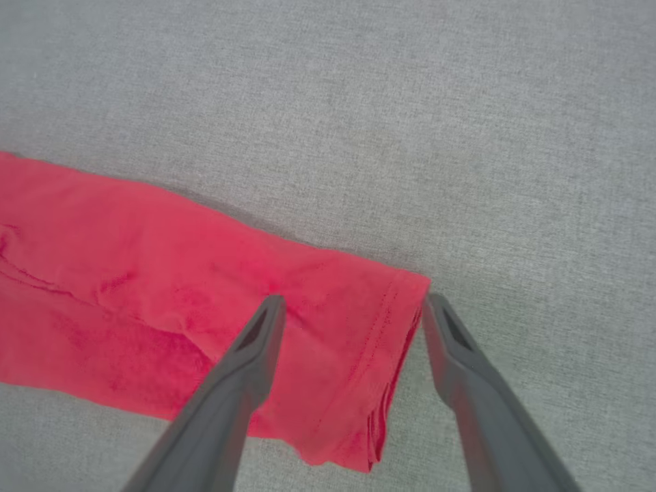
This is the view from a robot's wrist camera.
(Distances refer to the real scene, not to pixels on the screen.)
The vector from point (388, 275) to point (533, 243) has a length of 8.6 centimetres.
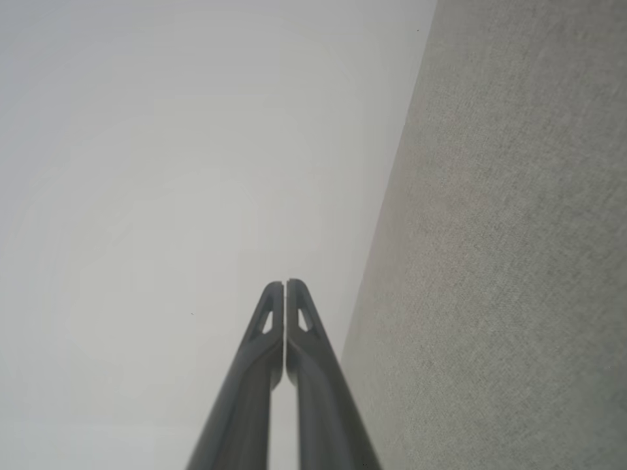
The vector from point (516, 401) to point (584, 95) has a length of 15.7 centimetres.
